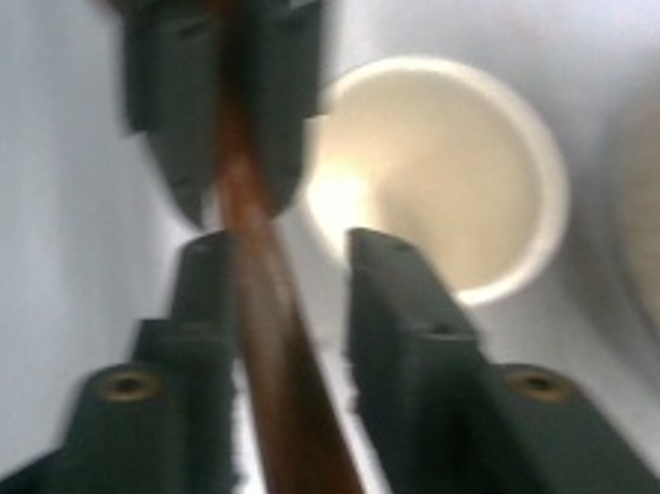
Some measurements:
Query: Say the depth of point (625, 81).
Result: 26.8 cm
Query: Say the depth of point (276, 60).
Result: 11.0 cm
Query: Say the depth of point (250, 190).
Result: 12.1 cm
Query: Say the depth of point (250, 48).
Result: 11.5 cm
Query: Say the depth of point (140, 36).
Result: 10.2 cm
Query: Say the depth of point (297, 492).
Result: 8.0 cm
